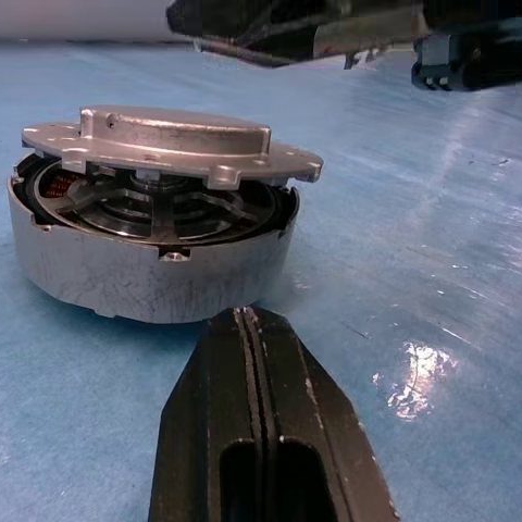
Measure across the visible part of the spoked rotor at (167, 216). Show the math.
Physical size ≈ 8.1 cm
Edge pixels: (8, 197), (292, 231)
Size in pixels = √((292 - 8)² + (231 - 197)²) = 286 px
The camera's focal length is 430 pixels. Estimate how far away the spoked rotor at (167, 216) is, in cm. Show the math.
Depth = focal length × physical size / size in pixels = 430 × 8.1 / 286 = 12.2 cm
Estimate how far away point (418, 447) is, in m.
0.110
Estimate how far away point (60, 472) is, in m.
0.092
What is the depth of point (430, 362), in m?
0.137
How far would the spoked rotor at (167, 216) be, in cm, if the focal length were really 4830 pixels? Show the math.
Depth = focal length × physical size / size in pixels = 4830 × 8.1 / 286 = 136.8 cm
